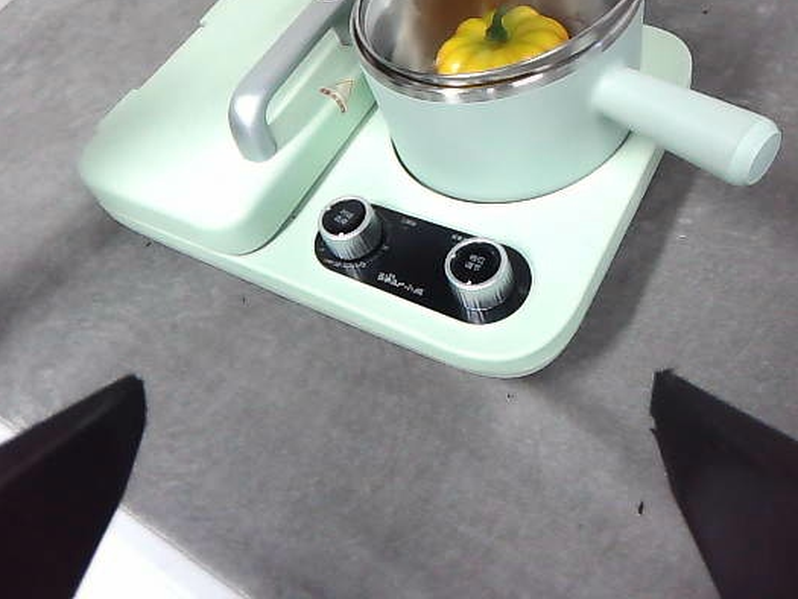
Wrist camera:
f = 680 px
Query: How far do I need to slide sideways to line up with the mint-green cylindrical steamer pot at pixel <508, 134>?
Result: right 5.6 centimetres
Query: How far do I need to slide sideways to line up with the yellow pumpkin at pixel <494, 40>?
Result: right 5.6 centimetres
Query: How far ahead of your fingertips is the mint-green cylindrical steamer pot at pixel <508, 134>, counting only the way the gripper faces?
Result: 23.4 centimetres
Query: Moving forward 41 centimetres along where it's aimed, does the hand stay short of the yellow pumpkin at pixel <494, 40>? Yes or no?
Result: no
